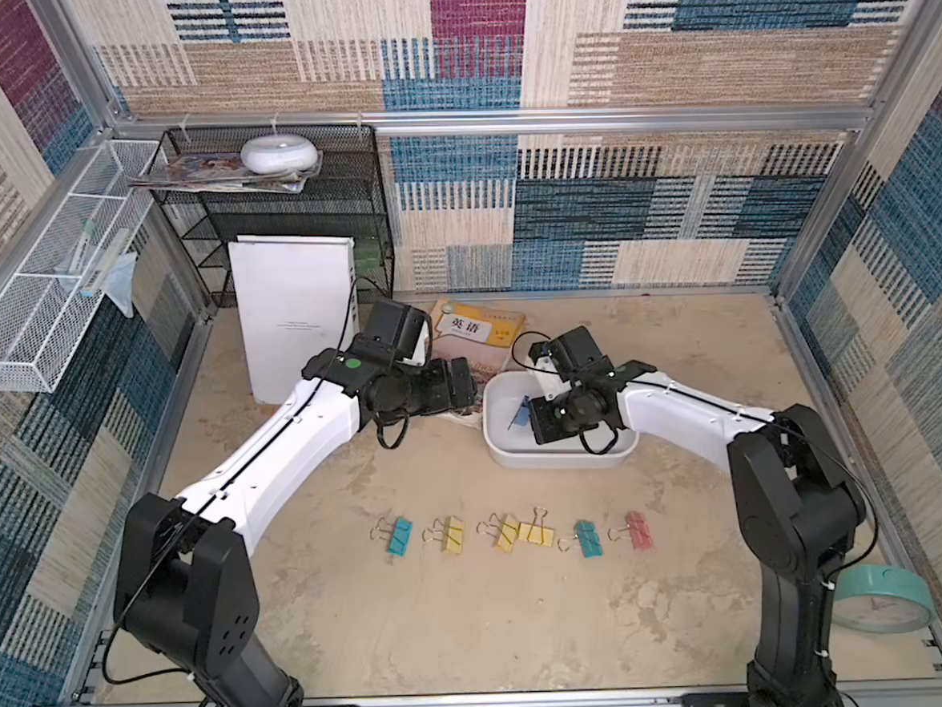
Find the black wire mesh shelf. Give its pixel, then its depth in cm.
(344, 199), 110.0 cm
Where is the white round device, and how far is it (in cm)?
(275, 154), 87.9 cm
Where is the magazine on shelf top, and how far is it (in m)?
(226, 171), 0.920 m
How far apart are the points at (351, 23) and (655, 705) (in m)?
1.00
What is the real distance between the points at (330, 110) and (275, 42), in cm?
12.3
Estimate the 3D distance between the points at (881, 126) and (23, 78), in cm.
123.8
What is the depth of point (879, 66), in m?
0.92
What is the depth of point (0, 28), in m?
0.75
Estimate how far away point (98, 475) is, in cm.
92.4
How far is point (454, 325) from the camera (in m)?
1.16
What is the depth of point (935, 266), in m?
0.86
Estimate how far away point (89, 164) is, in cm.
87.2
